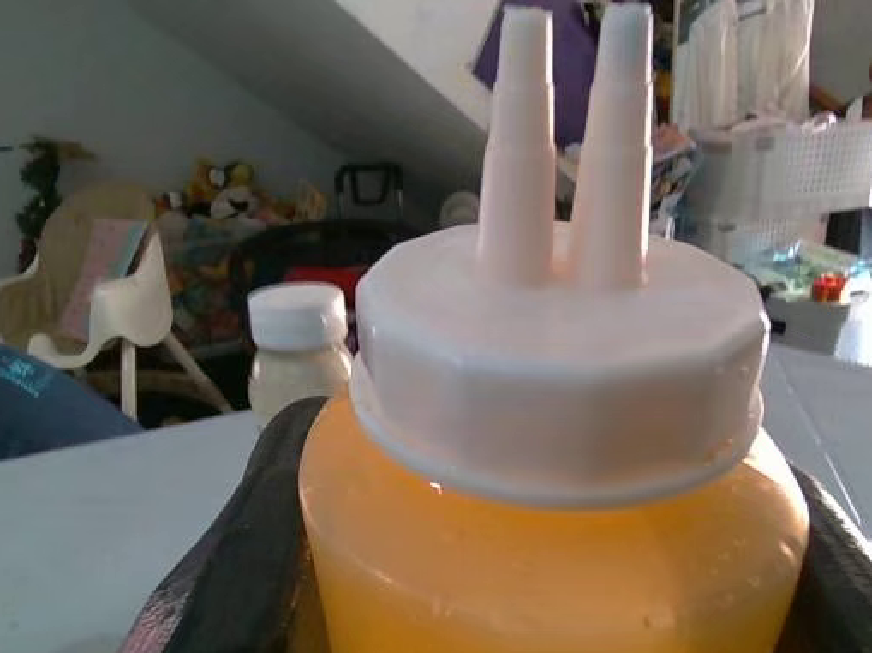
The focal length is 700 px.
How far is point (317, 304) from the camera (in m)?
0.285
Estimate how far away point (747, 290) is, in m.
0.065
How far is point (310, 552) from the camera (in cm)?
6.3
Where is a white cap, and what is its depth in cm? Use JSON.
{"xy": [292, 316], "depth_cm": 27.6}
